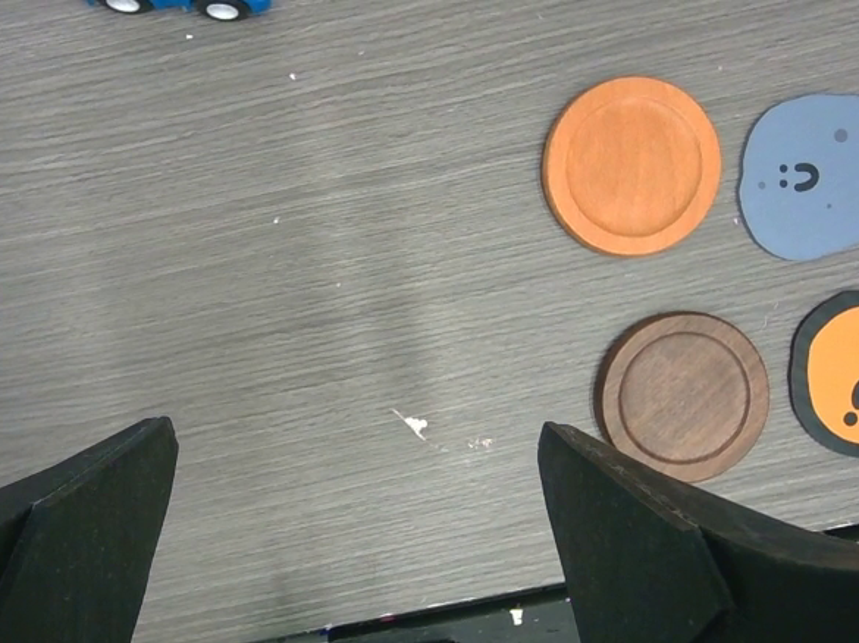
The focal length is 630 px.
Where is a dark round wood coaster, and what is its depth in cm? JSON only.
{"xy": [684, 380], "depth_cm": 32.6}
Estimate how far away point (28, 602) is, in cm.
8.4
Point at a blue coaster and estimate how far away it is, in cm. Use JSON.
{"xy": [823, 153], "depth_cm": 32.3}
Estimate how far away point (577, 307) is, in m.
0.33
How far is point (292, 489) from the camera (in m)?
0.33
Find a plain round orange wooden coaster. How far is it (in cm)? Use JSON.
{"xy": [633, 153], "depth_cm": 31.9}
